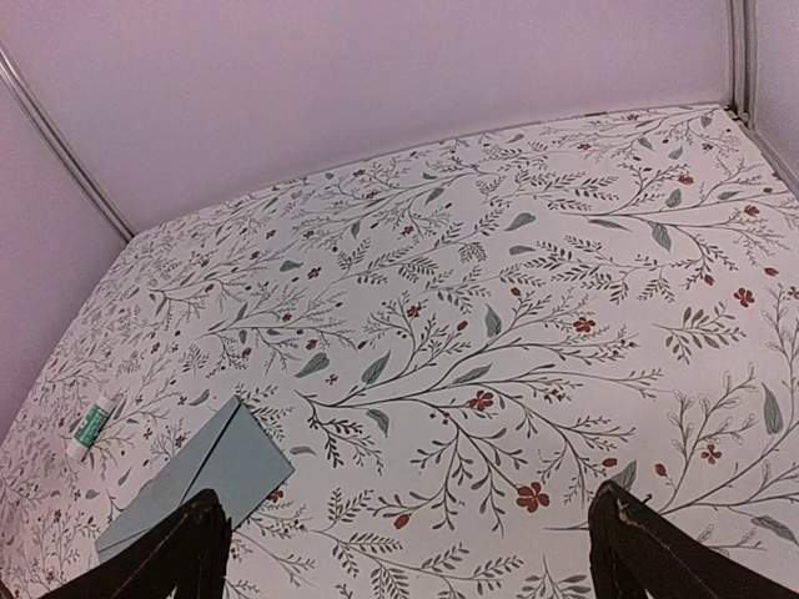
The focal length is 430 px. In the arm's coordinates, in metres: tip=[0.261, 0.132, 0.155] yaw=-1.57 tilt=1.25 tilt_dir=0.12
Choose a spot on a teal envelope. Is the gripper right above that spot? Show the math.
Teal envelope: pixel (231, 458)
Where the gripper would land: (504, 576)
Error right in the picture: about -0.204 m
Error up in the picture: about 0.102 m
Picture right, in the arm's axes = (cos(yaw), sin(yaw)) = (cos(-1.57), sin(-1.57)) = (0.001, -1.000)
Picture up, in the arm's axes = (-sin(yaw), cos(yaw)) = (1.000, 0.001)
Move = error right * picture right + error up * picture up = -0.204 * (0.001, -1.000) + 0.102 * (1.000, 0.001) = (0.102, 0.204) m
Goal = tip + move = (0.261, 0.132) + (0.102, 0.204) = (0.363, 0.336) m
Length of the move = sqrt(0.102^2 + 0.204^2) = 0.228 m
Lined up (within 0.02 m)? 0.228 >= 0.02, so no
